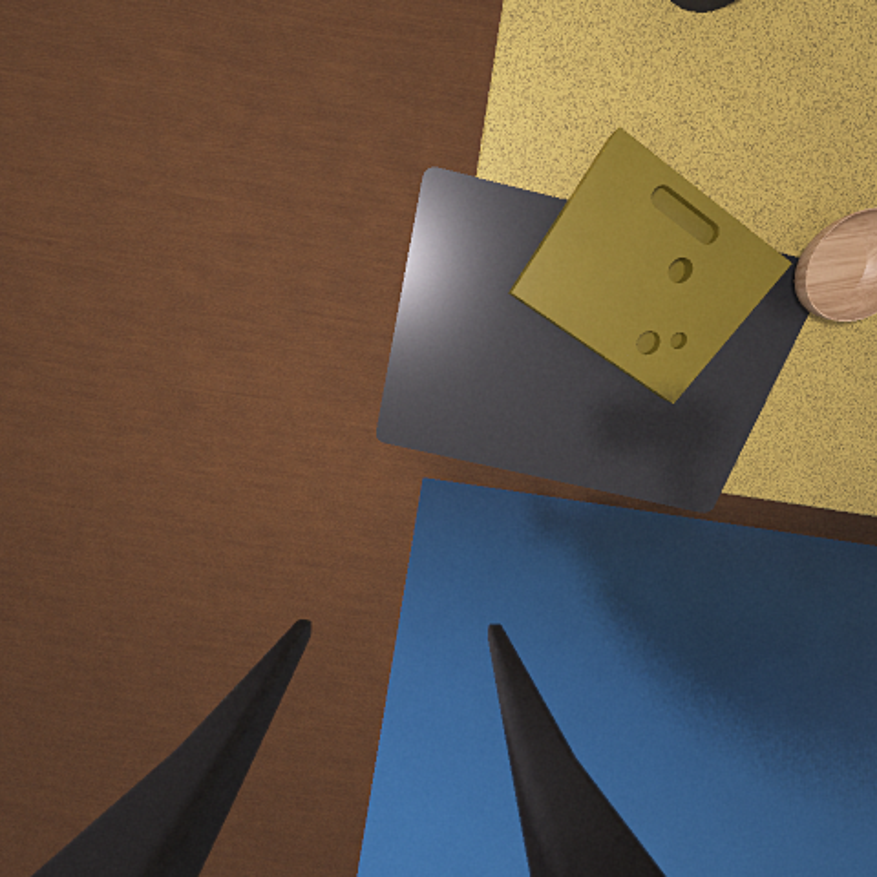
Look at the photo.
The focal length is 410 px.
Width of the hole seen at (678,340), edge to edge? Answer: 15 mm
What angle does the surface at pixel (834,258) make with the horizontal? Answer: 0 deg
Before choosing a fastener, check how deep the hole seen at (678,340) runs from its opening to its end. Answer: 10 mm
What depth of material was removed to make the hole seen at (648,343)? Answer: 10 mm
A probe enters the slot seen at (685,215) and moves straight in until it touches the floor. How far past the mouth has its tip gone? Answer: 9 mm
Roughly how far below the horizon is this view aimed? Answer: 71 deg
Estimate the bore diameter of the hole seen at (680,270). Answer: 21 mm
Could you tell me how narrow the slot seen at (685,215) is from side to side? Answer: 17 mm
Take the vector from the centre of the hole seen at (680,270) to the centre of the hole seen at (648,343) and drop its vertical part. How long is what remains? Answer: 63 mm
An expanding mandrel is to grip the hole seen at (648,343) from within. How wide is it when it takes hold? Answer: 21 mm
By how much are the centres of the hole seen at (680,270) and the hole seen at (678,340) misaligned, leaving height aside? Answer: 59 mm
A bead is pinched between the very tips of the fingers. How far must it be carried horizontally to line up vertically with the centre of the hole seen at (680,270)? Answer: 244 mm
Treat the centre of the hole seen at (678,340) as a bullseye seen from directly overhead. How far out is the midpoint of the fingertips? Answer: 228 mm
